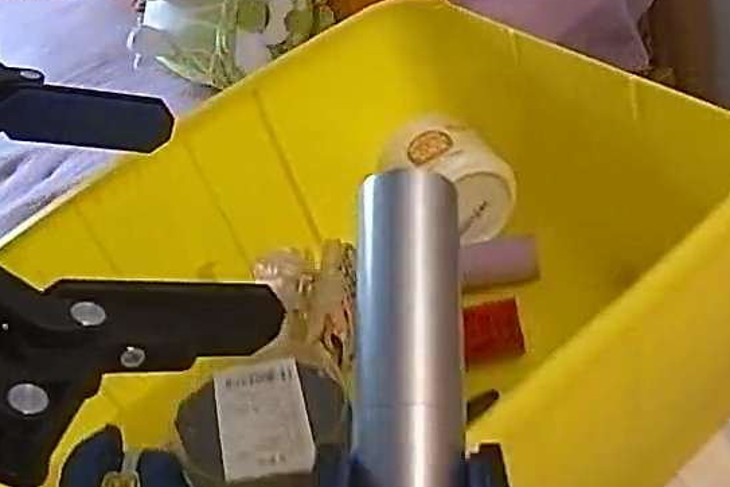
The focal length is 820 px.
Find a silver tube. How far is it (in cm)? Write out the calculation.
Pixel: (408, 404)
Endpoints: (351, 427), (464, 430)
Apparent size = sqrt((464 - 351)^2 + (430 - 427)^2) = 113 px
Real size: about 1.7 cm
Depth = focal length * real size / apparent size = 820 * 1.7 / 113 = 12.3 cm
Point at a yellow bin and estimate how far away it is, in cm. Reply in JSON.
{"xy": [690, 310], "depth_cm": 24.5}
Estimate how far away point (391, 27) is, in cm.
40.0
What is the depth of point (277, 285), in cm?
36.9
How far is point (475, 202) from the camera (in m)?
0.405
